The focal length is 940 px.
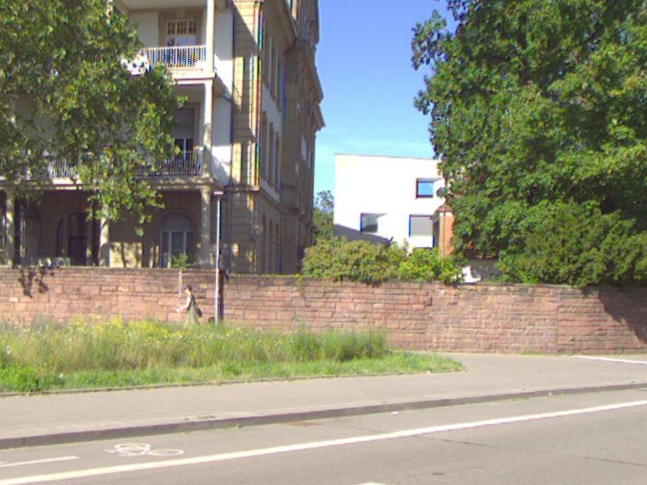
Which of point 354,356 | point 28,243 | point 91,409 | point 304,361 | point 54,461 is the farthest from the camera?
point 28,243

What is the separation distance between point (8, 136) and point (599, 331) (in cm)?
2110

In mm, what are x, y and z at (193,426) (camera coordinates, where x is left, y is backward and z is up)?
(1663, -12047, -2280)

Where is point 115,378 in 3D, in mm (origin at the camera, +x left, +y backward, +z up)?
(3366, -14995, -2122)

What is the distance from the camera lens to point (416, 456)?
33.9 feet

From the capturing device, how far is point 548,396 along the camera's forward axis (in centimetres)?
1872

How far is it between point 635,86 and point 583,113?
8.67 feet

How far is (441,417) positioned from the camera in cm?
1443

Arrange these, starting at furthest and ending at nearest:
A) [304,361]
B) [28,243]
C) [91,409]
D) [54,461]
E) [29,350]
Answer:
[28,243] > [304,361] > [29,350] > [91,409] > [54,461]

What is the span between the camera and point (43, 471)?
8.44 m

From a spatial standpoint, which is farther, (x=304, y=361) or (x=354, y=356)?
(x=354, y=356)

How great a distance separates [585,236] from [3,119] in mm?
20942

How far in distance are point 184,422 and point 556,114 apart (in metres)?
27.0

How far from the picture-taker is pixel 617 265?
34.3 meters

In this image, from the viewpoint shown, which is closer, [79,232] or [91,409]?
[91,409]

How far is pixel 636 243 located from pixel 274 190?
20.8 metres

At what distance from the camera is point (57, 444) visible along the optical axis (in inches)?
393

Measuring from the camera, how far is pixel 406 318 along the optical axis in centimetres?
3140

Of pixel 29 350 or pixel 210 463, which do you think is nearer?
pixel 210 463

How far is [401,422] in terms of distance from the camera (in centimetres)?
1353

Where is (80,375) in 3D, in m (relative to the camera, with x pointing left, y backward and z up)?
(3.97, -15.03, -2.08)

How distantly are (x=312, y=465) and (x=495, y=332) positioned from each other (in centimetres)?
2395

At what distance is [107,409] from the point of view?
12.3m
